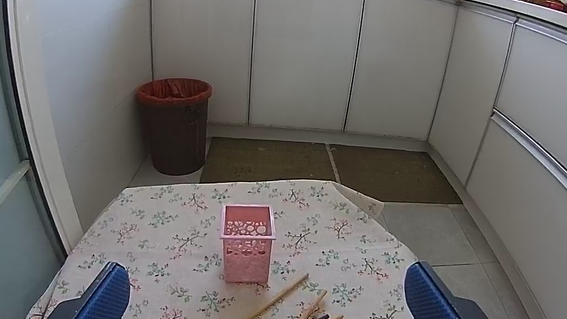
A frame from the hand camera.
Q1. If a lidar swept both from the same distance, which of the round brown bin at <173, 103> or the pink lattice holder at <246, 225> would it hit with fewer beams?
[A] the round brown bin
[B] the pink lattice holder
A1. B

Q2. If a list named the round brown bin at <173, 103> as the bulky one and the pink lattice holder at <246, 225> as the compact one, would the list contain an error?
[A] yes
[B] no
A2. B

